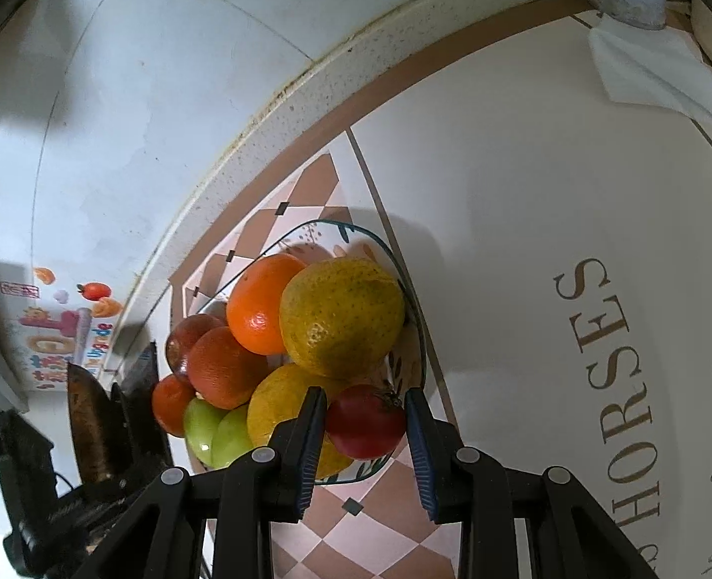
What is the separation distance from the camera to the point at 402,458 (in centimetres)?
15.8

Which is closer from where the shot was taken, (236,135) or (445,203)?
(445,203)

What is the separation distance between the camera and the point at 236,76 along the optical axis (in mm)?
196

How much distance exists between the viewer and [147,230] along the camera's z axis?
0.316 meters

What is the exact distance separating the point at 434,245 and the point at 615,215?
4.14 inches

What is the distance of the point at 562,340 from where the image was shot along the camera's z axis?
0.121 metres

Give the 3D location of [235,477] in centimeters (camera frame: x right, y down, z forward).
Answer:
(-3.0, 4.5, 6.1)

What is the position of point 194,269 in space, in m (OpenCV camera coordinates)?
(-0.206, -0.029, 0.355)

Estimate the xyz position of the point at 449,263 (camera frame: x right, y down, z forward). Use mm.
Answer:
(51, -15, 164)

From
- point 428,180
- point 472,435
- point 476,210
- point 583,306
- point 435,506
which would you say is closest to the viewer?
point 435,506

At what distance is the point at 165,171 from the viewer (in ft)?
0.837

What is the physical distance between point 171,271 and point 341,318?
375 mm

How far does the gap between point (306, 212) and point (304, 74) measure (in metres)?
0.125

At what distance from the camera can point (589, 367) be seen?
0.363 feet

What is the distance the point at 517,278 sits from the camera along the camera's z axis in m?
0.140

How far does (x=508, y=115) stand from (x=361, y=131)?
0.113 metres

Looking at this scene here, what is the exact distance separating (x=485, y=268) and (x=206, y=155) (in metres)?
0.272

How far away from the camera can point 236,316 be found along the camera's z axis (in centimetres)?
17.2

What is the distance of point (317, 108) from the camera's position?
0.792 feet

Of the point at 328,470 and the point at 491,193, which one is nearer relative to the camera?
the point at 328,470

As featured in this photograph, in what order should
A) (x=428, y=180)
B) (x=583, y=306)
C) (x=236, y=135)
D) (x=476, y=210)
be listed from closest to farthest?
(x=583, y=306)
(x=476, y=210)
(x=428, y=180)
(x=236, y=135)

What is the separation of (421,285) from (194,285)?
0.969 ft

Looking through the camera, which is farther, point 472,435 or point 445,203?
point 445,203
